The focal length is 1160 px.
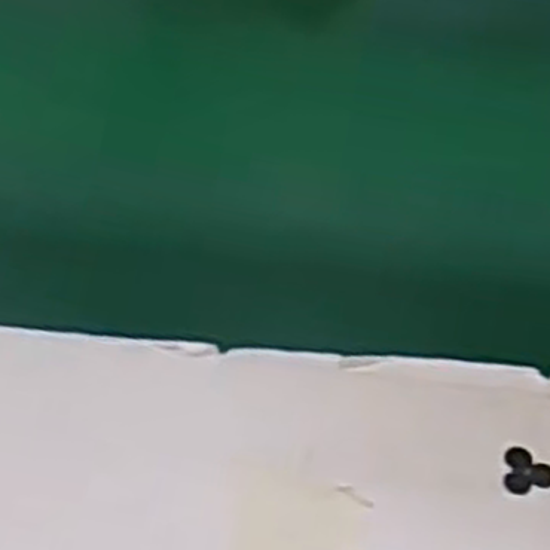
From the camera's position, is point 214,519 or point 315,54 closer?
point 214,519

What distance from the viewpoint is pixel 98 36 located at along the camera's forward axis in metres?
1.230

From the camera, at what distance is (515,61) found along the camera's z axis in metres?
1.183

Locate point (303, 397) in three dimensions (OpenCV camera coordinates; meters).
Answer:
(0.011, 0.043, 0.416)

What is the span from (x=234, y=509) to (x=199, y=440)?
28mm

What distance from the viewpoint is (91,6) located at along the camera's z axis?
1223mm

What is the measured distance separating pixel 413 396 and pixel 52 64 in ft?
2.968

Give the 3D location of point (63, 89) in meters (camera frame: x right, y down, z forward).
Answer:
(-0.225, -0.198, 1.242)

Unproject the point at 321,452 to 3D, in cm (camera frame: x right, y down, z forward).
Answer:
(1.6, 6.0, 40.3)

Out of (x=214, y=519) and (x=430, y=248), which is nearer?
(x=214, y=519)

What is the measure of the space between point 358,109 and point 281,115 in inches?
3.29

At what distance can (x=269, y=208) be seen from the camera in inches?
48.69

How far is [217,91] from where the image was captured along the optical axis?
1232mm

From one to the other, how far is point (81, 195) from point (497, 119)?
0.450 m

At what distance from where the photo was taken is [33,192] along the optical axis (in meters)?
1.252

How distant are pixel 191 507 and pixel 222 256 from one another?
34.12 inches

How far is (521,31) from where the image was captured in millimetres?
1175

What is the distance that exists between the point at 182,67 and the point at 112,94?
0.080m

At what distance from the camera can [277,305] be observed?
1236mm

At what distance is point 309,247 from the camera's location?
1231mm
